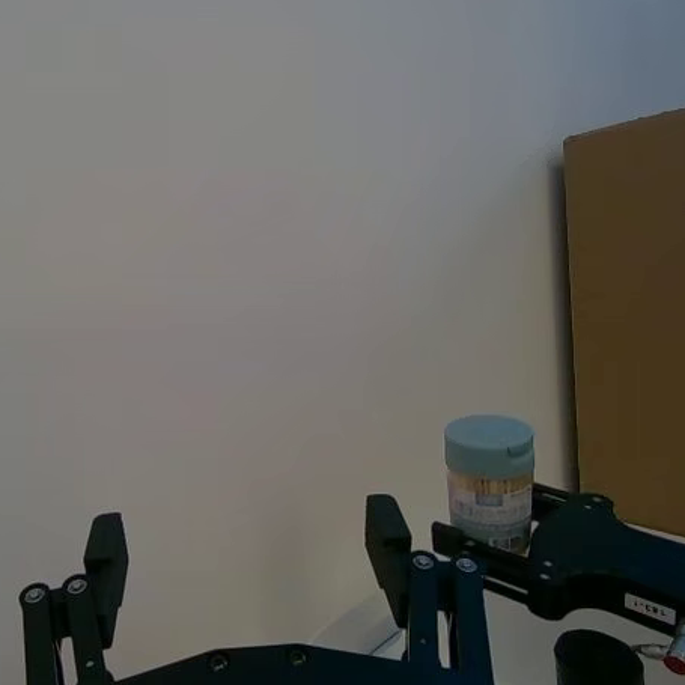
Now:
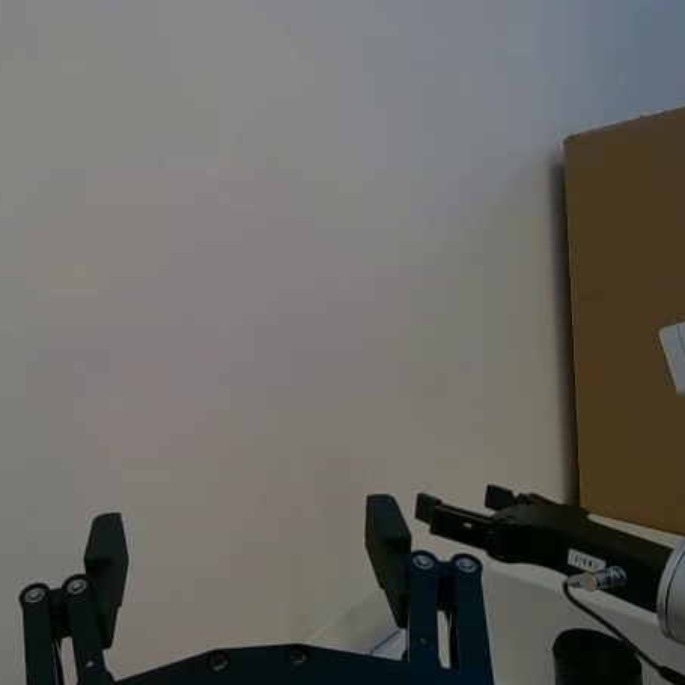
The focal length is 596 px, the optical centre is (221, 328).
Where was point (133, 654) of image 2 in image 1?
[131, 654]
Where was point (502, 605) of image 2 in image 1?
[499, 606]
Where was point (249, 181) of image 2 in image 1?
[247, 183]
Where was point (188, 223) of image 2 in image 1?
[186, 225]
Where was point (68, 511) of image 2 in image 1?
[66, 511]
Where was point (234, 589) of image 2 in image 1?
[231, 589]
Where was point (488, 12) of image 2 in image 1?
[487, 13]
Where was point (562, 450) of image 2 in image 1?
[561, 451]
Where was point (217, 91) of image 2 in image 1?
[215, 93]
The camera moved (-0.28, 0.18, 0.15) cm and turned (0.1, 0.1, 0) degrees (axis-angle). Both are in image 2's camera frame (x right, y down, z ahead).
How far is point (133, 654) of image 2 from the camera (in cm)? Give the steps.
Same point in image 1: (131, 654)
Lens distortion: small
Without the rotation = (131, 654) rotated by (-0.1, -0.1, 0) degrees = (130, 655)
Disparity in x = 130 - 133 = -3 px, too small to triangulate
Estimated depth ≈ 44.6 cm
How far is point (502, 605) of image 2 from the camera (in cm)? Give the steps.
Same point in image 1: (499, 606)
Lens distortion: small
Without the rotation = (499, 606) rotated by (-0.1, -0.1, 0) degrees = (498, 607)
Disparity in x = 498 - 502 = -4 px, too small to triangulate
Estimated depth ≈ 52.0 cm
